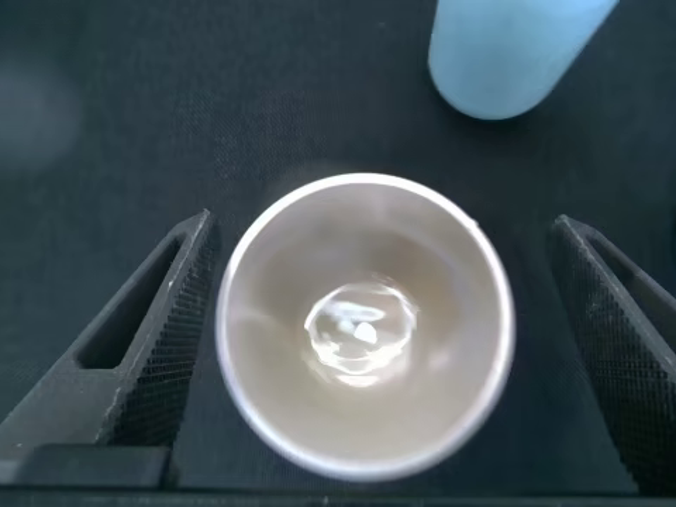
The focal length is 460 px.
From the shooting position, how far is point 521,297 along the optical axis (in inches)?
8.70

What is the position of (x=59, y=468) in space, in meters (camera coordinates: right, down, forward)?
(-0.038, 0.029, 0.062)

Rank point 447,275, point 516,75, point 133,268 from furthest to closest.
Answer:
point 133,268, point 516,75, point 447,275

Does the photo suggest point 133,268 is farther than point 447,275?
Yes

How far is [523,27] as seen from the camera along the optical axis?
0.169m

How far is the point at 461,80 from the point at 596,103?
0.087 metres

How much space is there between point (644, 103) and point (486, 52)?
0.118 m

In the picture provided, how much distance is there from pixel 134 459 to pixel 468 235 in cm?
9.4

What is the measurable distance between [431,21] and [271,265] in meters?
0.201

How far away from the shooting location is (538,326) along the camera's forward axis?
0.711ft

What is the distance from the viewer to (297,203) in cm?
12.9

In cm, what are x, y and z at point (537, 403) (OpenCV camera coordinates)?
(9.2, 6.9, 20.8)

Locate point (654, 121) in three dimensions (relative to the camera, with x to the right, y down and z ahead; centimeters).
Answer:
(17.0, -7.1, 24.1)

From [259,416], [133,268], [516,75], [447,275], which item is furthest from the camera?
[133,268]

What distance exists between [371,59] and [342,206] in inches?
6.22

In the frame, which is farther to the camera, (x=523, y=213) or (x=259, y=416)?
(x=523, y=213)

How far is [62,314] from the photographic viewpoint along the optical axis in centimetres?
22.8

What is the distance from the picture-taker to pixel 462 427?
11.4cm

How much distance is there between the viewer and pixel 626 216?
0.751 feet

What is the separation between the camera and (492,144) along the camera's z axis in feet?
0.796

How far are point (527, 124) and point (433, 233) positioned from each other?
0.147 meters

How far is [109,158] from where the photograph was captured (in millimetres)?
251

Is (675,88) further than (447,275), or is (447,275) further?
(675,88)
